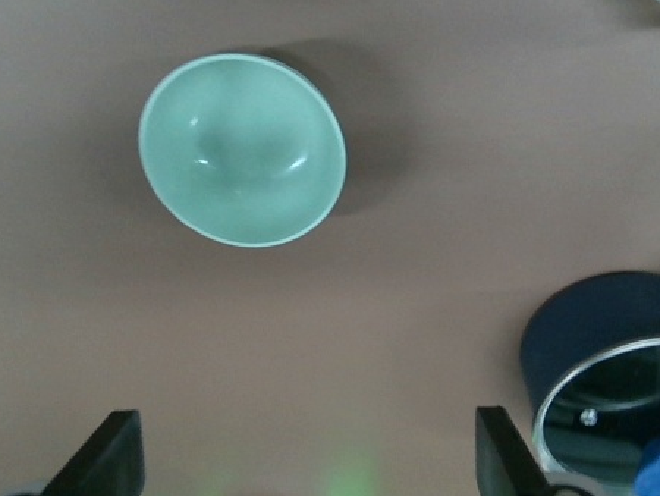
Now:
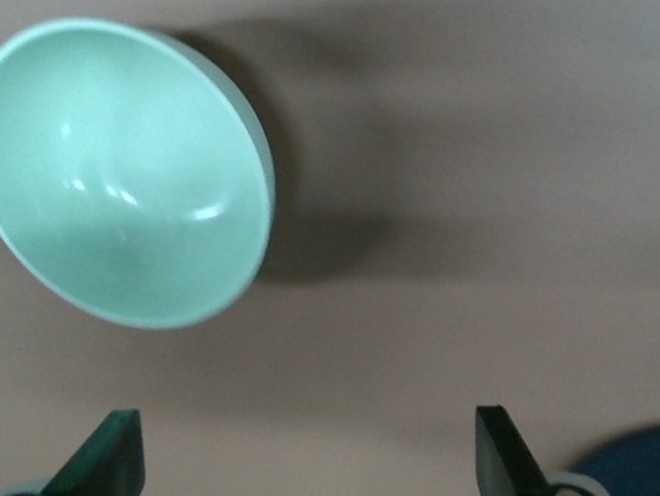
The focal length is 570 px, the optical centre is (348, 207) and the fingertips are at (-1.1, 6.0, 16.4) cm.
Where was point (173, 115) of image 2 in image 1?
[261, 104]
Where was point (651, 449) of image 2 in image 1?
[585, 293]
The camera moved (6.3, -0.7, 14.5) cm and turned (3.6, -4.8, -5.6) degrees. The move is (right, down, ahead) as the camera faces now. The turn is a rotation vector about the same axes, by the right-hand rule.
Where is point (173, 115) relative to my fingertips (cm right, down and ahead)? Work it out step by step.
In image 1: (261, 104)
Lens distortion: small
With the camera's turn undone = (261, 104) rotated by (-3.6, 4.8, 5.6) degrees = (318, 136)
Shift in x = 318 - 173 = 145 px
Pixels from centre = 318 - 348 = -30 px
Depth = (focal length × move right - pixels from centre × move ahead) / shift = (570 × 6.3 - (-30) × 14.5) / 145 = (3591 - (-435)) / 145 = 4026 / 145 = 27.8 cm
Right of the camera = (x - centre x) × depth / focal length = (173 - 348) × 27.8 / 570 = -8.5 cm
Down from the camera = (y - centre y) × depth / focal length = (115 - 207) × 27.8 / 570 = -4.5 cm
Offset = (right, down, depth) - fingertips = (-8.5, -4.5, 27.8) - (-1.1, 6.0, 16.4) = (-7.4, -10.5, 11.4) cm
Between the fingers? no
